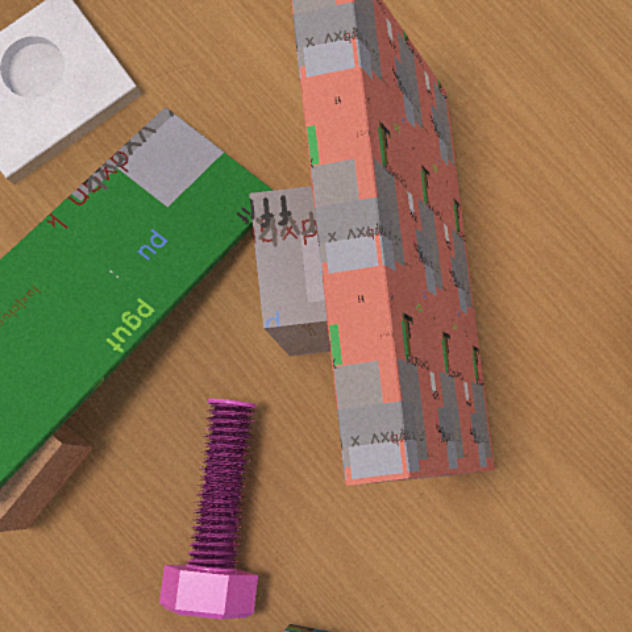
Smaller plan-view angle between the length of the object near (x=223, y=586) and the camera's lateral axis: 83°
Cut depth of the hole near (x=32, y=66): 0.3 in
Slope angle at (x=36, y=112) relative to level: 0°
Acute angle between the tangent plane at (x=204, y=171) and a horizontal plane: 20°
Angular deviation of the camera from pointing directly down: 9°
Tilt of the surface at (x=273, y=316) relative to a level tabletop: 0°
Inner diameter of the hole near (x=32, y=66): 1.0 in
